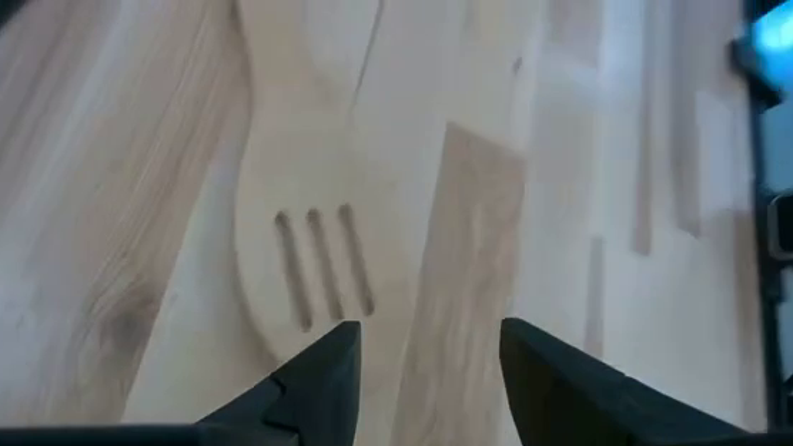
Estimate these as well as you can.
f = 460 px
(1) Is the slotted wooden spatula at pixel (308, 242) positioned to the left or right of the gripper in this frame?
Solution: Left
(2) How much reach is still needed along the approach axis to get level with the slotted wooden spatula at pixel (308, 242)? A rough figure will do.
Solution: 6 centimetres
